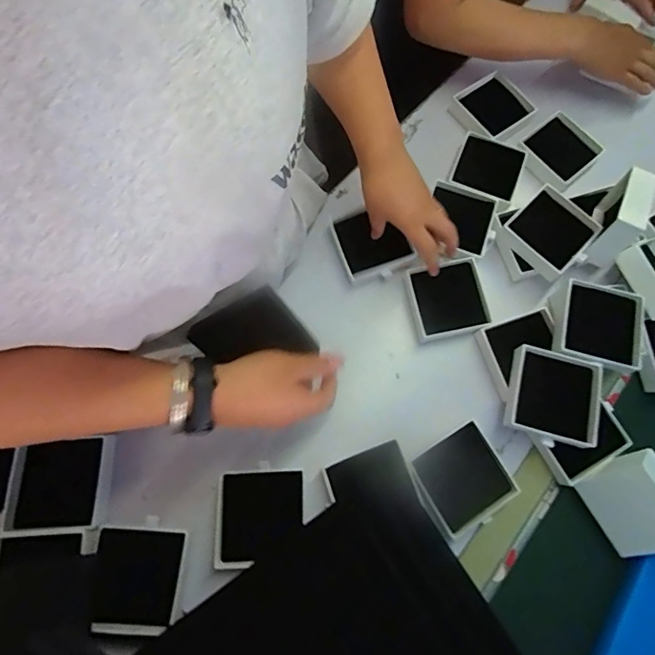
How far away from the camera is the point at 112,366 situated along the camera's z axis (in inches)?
14.53

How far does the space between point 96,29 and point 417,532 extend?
484 millimetres

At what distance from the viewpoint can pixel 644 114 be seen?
2.231 ft

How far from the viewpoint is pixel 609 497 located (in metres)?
0.495

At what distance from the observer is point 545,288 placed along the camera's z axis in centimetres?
57.5

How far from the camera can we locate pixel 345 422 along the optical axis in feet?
1.789

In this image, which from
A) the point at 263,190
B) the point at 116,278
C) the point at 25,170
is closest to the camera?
the point at 25,170

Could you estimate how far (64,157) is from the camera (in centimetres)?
20.4

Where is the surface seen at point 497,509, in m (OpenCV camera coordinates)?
(0.185, 0.193, 0.511)

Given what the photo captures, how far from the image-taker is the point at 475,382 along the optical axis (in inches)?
21.81

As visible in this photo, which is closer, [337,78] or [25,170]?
[25,170]

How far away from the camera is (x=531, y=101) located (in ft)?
2.063

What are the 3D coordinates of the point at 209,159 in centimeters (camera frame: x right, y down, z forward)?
(-6.3, -9.1, 24.5)

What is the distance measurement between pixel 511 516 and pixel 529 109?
0.545 metres

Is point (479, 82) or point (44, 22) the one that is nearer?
point (44, 22)

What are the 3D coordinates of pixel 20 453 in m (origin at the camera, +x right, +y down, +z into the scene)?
(-0.320, 0.129, 0.538)

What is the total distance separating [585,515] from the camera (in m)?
0.538

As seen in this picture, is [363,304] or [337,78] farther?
[363,304]

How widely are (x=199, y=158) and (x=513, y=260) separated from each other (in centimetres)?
45.2

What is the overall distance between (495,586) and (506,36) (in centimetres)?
64.6

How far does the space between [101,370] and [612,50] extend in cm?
73.4

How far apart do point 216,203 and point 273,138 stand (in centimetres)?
5.0

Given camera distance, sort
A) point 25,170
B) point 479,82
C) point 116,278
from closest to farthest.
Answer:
1. point 25,170
2. point 116,278
3. point 479,82
